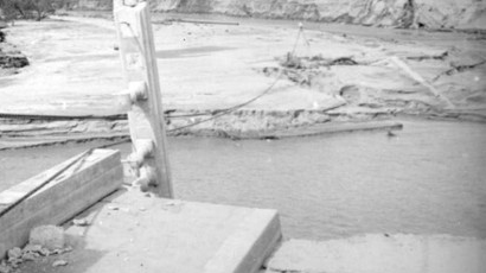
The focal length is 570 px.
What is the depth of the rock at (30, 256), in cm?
459.8
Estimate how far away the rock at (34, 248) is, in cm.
468.8
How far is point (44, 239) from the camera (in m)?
4.758
